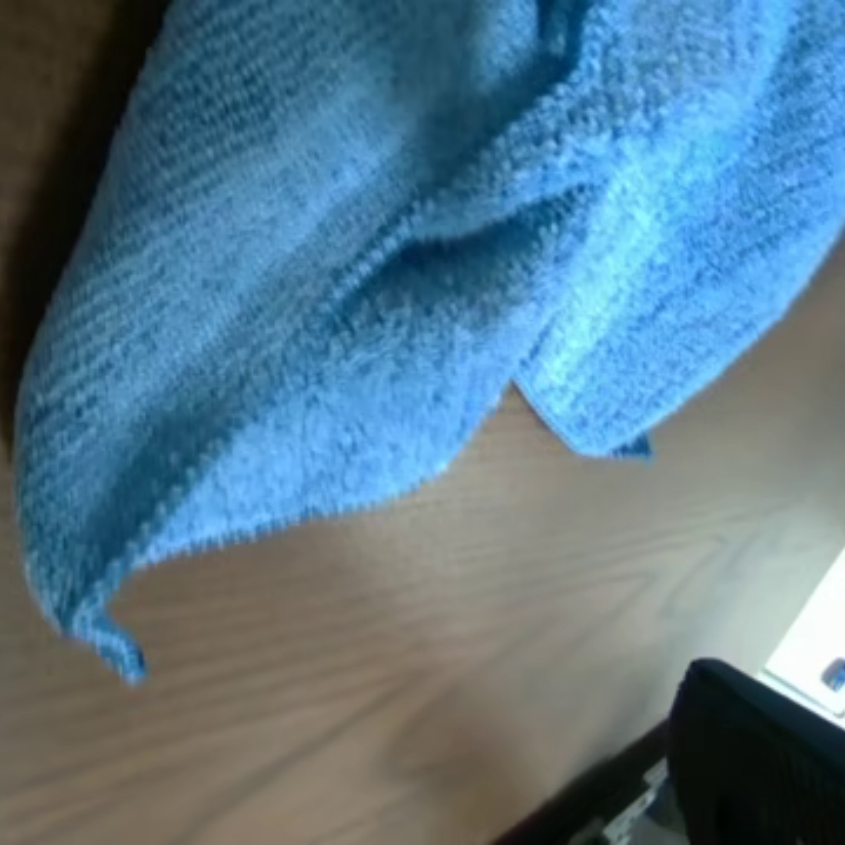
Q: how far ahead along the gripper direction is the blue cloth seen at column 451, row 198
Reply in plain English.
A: I'd say 5.5 centimeters.
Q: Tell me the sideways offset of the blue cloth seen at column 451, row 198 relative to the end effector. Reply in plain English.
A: Maybe 2.3 centimeters right.
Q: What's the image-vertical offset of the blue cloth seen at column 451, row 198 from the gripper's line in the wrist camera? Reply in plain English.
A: Approximately 5.1 centimeters up.
